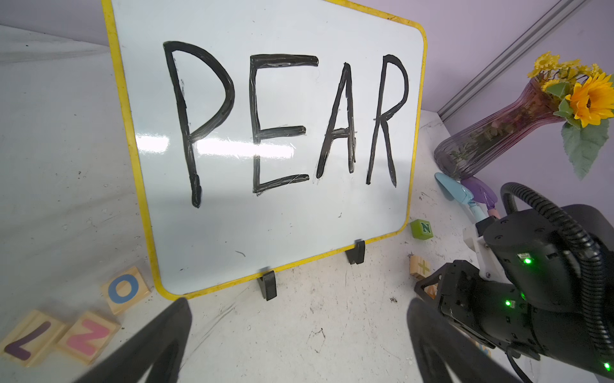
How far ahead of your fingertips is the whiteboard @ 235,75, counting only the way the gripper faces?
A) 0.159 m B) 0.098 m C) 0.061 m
A
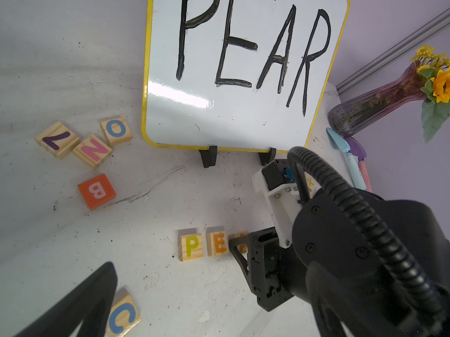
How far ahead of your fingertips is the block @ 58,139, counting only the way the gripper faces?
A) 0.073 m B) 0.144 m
B
